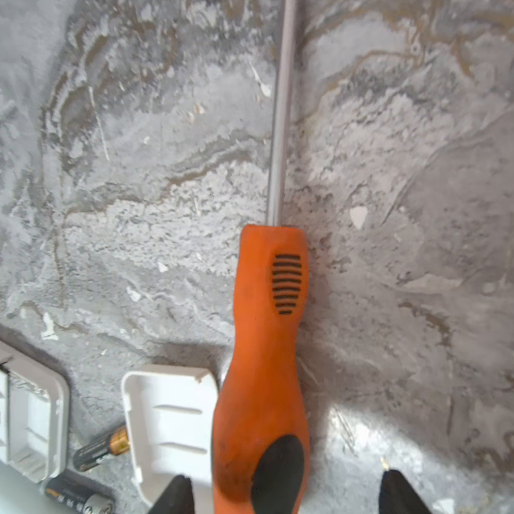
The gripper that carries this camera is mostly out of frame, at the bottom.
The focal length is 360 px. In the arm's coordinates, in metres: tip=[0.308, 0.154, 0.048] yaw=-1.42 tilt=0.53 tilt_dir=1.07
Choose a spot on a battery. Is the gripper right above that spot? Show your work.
Battery: pixel (69, 492)
Spot straight below the gripper: (289, 476)
Gap right in the picture ~ -0.127 m
Gap up in the picture ~ -0.056 m
Picture right, in the arm's axes = (cos(yaw), sin(yaw)) = (cos(-1.42), sin(-1.42)) = (0.150, -0.989)
Picture up, in the arm's axes = (-sin(yaw), cos(yaw)) = (0.989, 0.150)
Move = gap right * picture right + gap up * picture up = -0.127 * (0.150, -0.989) + (-0.056) * (0.989, 0.150) = (-0.074, 0.117) m
Target = tip + move = (0.308, 0.154) + (-0.074, 0.117) = (0.234, 0.271) m
Distance to move = sqrt((-0.074)**2 + 0.117**2) = 0.138 m
Lined up (within 0.02 m)? 0.138 >= 0.02, so no
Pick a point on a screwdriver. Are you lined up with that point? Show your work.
Screwdriver: pixel (261, 430)
Spot straight below the gripper: (289, 476)
Gap right in the picture ~ -0.007 m
Gap up in the picture ~ 0.014 m
Picture right, in the arm's axes = (cos(yaw), sin(yaw)) = (cos(-1.42), sin(-1.42)) = (0.150, -0.989)
Picture up, in the arm's axes = (-sin(yaw), cos(yaw)) = (0.989, 0.150)
Move = gap right * picture right + gap up * picture up = -0.007 * (0.150, -0.989) + 0.014 * (0.989, 0.150) = (0.013, 0.009) m
Target = tip + move = (0.308, 0.154) + (0.013, 0.009) = (0.321, 0.163) m
Distance to move = sqrt(0.013**2 + 0.009**2) = 0.016 m
Lined up (within 0.02 m)? 0.016 < 0.02, so yes
